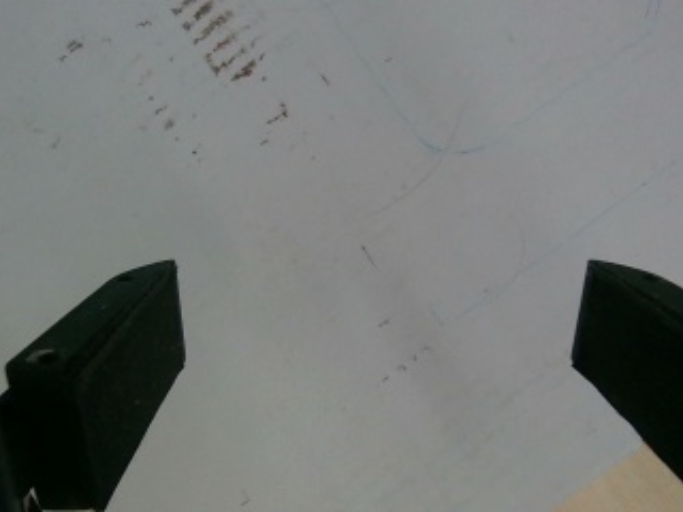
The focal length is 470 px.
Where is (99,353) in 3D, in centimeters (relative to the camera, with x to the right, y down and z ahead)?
(-3.5, 1.4, 6.6)

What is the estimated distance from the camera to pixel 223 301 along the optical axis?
0.881ft

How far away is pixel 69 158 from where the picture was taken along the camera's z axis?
0.27 meters

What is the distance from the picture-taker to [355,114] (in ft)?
0.90

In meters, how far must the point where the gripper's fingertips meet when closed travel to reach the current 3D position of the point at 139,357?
0.06

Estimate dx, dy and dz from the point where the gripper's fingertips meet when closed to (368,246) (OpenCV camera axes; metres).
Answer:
(0.008, -0.012, 0.159)

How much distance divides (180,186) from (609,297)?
0.787ft

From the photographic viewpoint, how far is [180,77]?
273 millimetres

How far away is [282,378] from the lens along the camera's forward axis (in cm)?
26.7

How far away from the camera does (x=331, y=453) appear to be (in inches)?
10.47

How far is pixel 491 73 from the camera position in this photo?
0.906 ft

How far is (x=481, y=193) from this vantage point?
10.76 inches

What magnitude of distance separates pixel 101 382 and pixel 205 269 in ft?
0.68

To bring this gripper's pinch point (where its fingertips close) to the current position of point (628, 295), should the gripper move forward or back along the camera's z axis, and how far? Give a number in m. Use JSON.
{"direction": "back", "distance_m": 0.033}

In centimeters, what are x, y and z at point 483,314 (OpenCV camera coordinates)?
(8.2, 3.4, 27.1)

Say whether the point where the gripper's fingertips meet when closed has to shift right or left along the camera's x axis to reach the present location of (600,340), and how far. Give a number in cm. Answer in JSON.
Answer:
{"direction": "right", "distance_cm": 4.2}

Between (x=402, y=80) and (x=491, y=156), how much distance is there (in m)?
0.07

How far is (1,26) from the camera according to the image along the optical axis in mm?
273

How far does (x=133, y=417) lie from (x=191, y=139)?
0.22m

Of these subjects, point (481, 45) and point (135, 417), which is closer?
point (135, 417)

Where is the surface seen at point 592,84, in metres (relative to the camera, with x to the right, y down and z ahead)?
(0.149, -0.102, 0.277)

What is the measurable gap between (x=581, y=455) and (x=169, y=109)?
0.31m

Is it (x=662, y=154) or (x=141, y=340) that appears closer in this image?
(x=141, y=340)

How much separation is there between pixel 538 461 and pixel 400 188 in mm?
177
